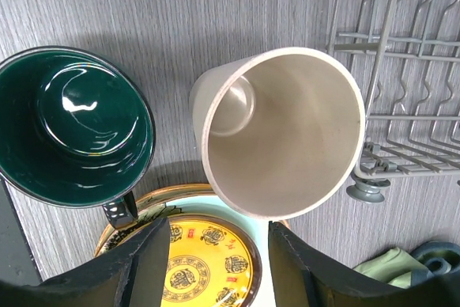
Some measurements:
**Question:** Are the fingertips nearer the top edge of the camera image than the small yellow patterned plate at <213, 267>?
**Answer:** Yes.

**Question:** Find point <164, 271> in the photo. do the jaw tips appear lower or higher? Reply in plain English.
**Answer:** The jaw tips are higher in the photo.

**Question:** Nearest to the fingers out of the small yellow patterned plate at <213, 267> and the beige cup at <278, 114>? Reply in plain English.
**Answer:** When the small yellow patterned plate at <213, 267> and the beige cup at <278, 114> are compared by distance to the fingertips, the closer is the beige cup.

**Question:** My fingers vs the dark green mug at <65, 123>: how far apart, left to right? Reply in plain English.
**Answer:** The lateral move that lines the hand up with the dark green mug at <65, 123> is 0.116 meters left.

